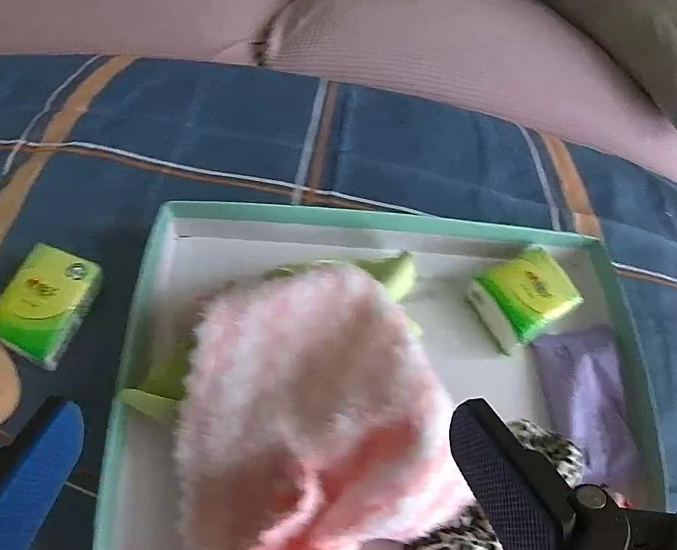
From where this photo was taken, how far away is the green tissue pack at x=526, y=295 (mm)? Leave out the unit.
250
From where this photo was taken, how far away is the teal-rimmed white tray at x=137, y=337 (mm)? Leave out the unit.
199
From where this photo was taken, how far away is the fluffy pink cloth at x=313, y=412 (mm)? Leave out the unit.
166
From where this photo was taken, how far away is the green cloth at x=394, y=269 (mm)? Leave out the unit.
241
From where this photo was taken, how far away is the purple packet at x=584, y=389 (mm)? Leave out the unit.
233
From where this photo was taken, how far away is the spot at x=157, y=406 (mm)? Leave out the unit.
174
